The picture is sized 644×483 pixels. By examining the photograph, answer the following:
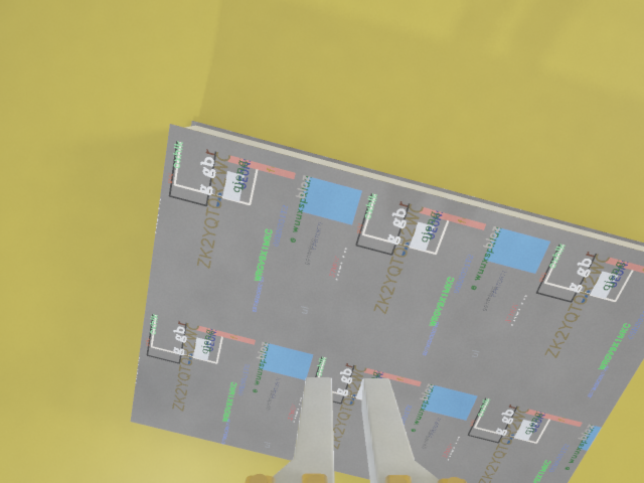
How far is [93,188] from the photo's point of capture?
7.73 inches

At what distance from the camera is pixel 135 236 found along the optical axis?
8.01 inches

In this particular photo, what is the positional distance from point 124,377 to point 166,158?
13.6 centimetres

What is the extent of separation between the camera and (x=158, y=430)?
0.793ft

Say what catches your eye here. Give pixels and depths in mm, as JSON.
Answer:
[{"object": "book", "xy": [379, 299], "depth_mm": 179}]

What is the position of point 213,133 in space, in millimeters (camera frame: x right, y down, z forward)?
(-46, -46, 176)

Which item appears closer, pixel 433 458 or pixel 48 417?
pixel 433 458

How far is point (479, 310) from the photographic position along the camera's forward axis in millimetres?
179

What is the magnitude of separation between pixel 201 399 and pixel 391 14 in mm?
191

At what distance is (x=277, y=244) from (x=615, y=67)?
0.155 metres

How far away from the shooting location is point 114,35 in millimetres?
174

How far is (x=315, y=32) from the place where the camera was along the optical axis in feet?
0.558

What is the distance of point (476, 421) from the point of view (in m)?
0.198

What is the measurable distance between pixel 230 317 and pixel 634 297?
171mm

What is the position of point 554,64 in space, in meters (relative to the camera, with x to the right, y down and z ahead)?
(0.095, -0.072, 0.170)

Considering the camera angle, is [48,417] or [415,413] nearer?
[415,413]

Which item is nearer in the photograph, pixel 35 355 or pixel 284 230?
pixel 284 230

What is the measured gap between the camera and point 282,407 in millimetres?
200
